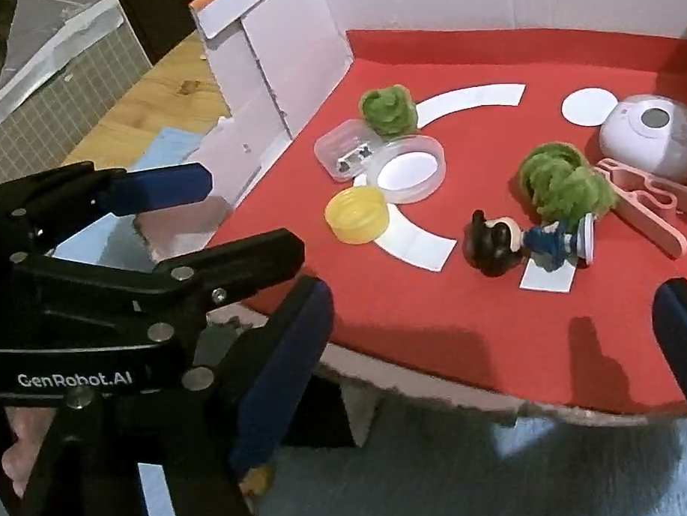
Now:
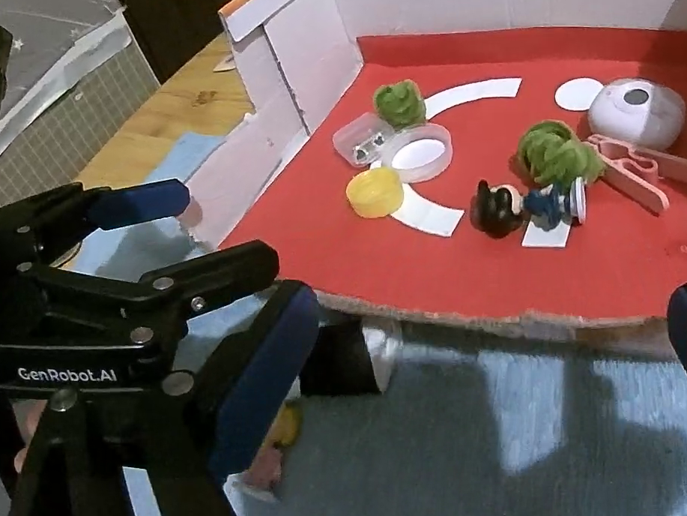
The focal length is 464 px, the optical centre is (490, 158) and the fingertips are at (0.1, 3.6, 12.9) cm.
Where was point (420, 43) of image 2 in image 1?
[416, 40]
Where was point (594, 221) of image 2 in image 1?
[603, 262]
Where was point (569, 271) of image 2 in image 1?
[572, 322]
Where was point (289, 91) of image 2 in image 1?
[269, 92]
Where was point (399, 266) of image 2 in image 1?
[382, 303]
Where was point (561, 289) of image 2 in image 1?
[563, 342]
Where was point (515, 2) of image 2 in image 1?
out of view
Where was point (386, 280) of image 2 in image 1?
[367, 319]
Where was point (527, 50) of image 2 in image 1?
[532, 53]
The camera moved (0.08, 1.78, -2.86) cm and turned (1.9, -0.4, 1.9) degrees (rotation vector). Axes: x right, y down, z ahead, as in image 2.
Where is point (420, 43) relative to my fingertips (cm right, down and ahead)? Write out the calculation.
In image 1: (416, 40)
Lens distortion: small
Corrected for the turn = (416, 40) rotated by (-1.9, 0.4, -1.9) degrees = (416, 59)
Shift in y = 59 - 43 = 16 px
Pixels from centre = 59 - 158 = -99 px
Depth = (focal length · move down - pixels from centre · move ahead) / shift = (464 · 1.78 - (-99) · (-2.86)) / 16 = (825.92 - 283.14) / 16 = 542.78 / 16 = 33.9 cm
Right of the camera ≈ -5.2 cm
Down from the camera ≈ -8.6 cm
Offset = (right, down, depth) - fingertips = (-5.2, -8.6, 33.9) - (0.1, 3.6, 12.9) = (-5.3, -12.2, 21.0) cm
If I closed now, would that point be between the fingertips? no
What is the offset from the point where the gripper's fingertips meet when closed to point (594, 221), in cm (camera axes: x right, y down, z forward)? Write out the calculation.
In image 1: (603, 262)
Lens distortion: small
Corrected for the turn = (603, 262) rotated by (-1.9, 0.4, -1.9) degrees = (611, 275)
Shift in y = 275 - 221 = 54 px
Pixels from centre = 275 - 158 = 117 px
Depth = (focal length · move down - pixels from centre · move ahead) / shift = (464 · 1.78 - 117 · (-2.86)) / 54 = (825.92 - (-334.62)) / 54 = 1160.54 / 54 = 21.5 cm
Right of the camera ≈ 5.0 cm
Down from the camera ≈ 3.0 cm
Offset = (right, down, depth) - fingertips = (5.0, 3.0, 21.5) - (0.1, 3.6, 12.9) = (4.9, -0.6, 8.6) cm
If I closed now, would that point be between the fingertips? no
